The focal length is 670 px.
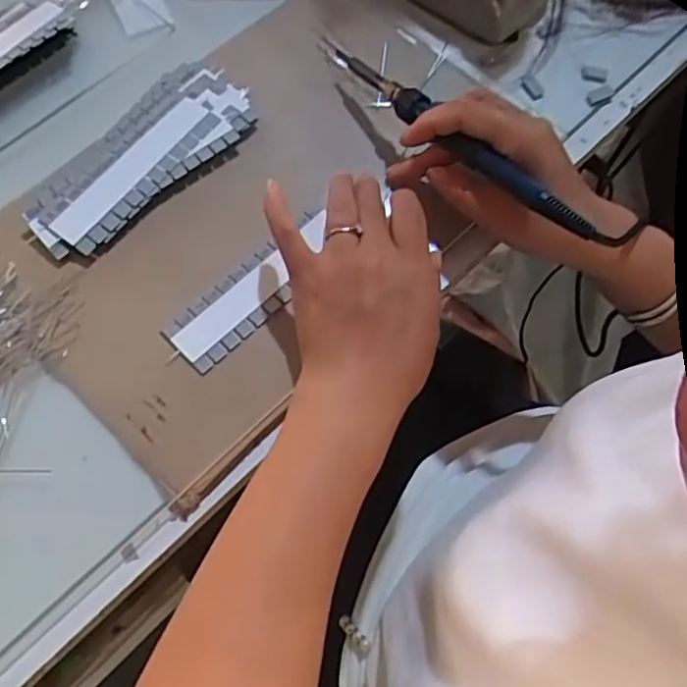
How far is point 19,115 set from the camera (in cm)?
44.2

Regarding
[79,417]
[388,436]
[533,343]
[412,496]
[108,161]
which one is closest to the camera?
[388,436]

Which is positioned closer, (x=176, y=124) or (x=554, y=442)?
(x=554, y=442)

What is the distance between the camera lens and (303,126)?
467mm

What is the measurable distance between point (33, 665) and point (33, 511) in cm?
7.7

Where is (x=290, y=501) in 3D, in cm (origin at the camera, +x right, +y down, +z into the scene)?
(-2.6, 7.9, 33.3)

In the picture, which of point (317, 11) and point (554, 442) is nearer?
point (554, 442)

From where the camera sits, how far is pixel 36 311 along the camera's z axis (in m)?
0.396

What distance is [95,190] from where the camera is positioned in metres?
0.412

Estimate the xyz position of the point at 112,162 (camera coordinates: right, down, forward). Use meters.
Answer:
(-0.147, -0.115, 0.422)

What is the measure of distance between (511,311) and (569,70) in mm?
415

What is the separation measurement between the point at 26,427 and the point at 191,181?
7.11 inches

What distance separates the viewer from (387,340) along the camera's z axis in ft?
1.120

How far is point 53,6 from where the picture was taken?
1.515 feet

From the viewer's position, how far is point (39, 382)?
0.382 metres

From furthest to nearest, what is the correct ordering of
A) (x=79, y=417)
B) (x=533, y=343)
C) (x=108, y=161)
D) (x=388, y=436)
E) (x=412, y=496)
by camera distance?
(x=533, y=343) > (x=412, y=496) > (x=108, y=161) > (x=79, y=417) > (x=388, y=436)

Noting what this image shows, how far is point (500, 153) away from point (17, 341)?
297 mm

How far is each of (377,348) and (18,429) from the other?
207mm

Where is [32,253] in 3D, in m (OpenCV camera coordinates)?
(-0.190, -0.055, 0.407)

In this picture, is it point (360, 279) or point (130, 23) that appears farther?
point (130, 23)

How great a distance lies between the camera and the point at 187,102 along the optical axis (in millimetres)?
442

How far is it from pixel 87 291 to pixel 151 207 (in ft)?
0.218

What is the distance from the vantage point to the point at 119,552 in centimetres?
35.6
